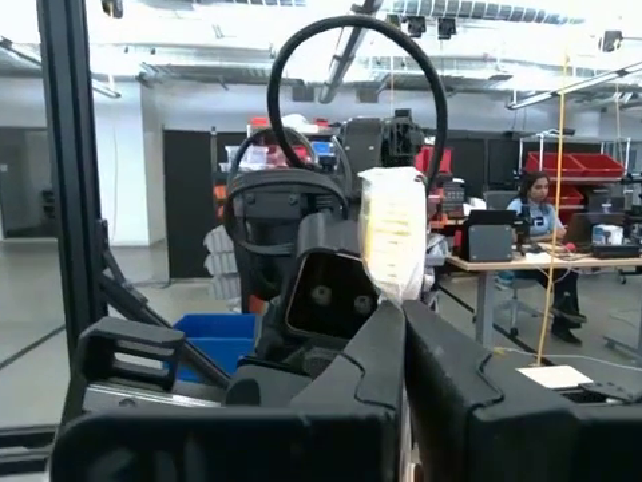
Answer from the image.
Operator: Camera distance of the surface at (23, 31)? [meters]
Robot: 4.29m
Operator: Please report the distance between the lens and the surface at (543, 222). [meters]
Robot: 2.72m
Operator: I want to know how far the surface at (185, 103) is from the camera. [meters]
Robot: 5.20m
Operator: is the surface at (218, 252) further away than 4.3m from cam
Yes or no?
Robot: no
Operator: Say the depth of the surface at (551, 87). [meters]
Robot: 4.96m
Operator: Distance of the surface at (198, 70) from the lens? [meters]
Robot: 5.07m
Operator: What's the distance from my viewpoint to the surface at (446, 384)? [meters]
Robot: 0.07m
